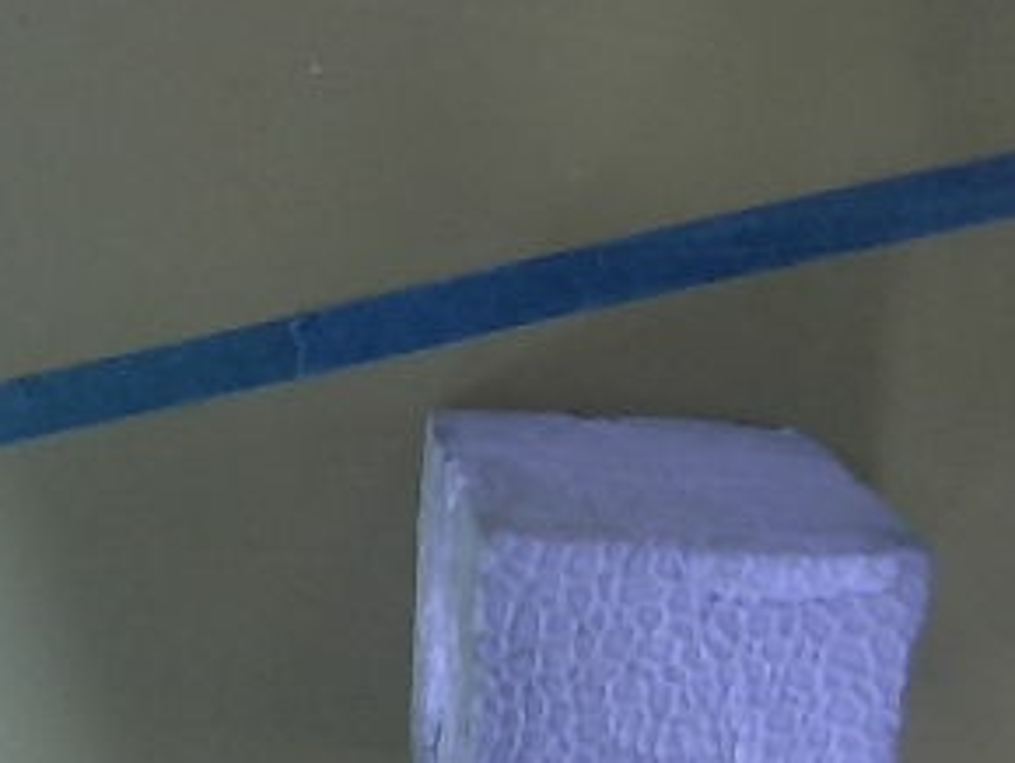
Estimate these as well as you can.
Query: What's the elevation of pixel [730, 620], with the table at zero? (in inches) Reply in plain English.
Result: Measured up from the table, pixel [730, 620] is at 2.5 inches.
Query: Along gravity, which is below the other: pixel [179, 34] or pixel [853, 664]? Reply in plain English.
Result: Of pixel [179, 34] and pixel [853, 664], pixel [179, 34] is lower.
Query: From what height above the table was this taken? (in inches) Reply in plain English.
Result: The lens's height over the table is 9.7 inches.
